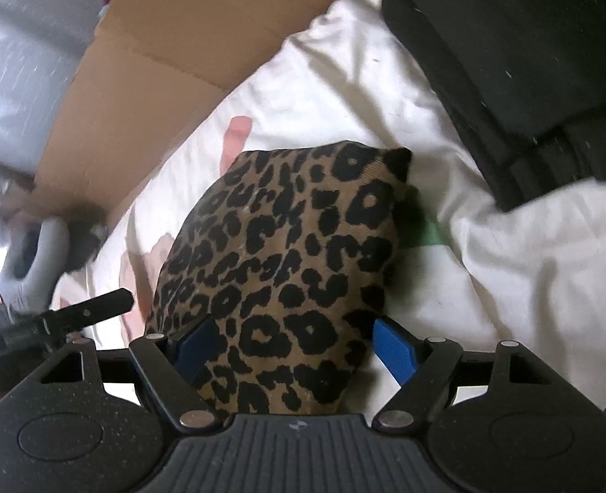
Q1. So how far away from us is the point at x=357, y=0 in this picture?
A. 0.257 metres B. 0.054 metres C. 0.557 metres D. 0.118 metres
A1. A.

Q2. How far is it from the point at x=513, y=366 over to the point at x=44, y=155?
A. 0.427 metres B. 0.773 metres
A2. B.

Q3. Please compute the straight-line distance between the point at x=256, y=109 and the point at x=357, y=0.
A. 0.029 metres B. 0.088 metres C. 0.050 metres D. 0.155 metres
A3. D.

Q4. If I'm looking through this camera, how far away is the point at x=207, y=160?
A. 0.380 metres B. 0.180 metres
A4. A.

